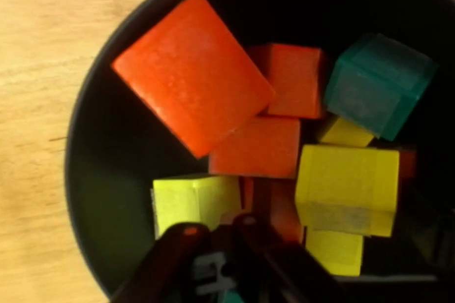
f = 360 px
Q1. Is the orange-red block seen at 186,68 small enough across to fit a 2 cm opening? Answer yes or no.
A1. no

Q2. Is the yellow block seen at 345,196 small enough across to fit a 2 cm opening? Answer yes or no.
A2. no

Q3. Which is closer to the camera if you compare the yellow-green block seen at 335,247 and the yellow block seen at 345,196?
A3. the yellow block

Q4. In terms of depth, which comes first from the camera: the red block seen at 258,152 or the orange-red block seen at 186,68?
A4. the orange-red block

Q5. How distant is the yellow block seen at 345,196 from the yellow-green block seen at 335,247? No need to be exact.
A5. 4 cm

